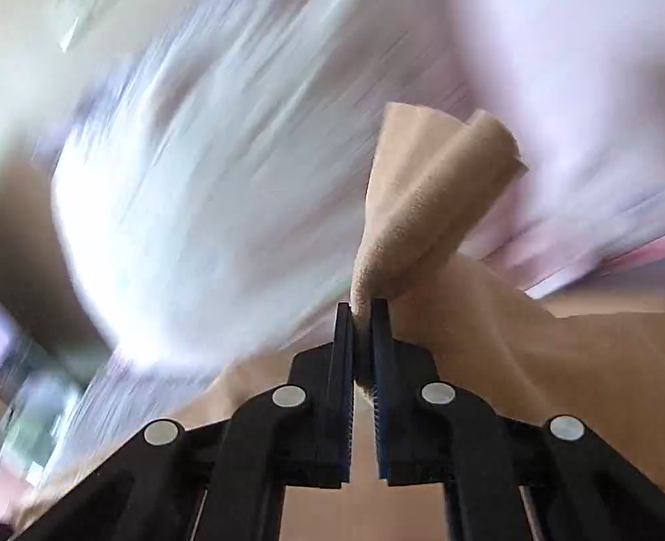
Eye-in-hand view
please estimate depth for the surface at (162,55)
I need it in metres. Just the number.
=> 0.299
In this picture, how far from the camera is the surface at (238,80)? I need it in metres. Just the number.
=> 0.275
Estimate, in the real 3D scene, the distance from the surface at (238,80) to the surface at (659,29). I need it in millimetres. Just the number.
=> 286
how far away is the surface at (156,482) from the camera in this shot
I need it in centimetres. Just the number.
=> 6.3
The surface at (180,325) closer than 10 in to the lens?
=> Nope
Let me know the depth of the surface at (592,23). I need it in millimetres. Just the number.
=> 175
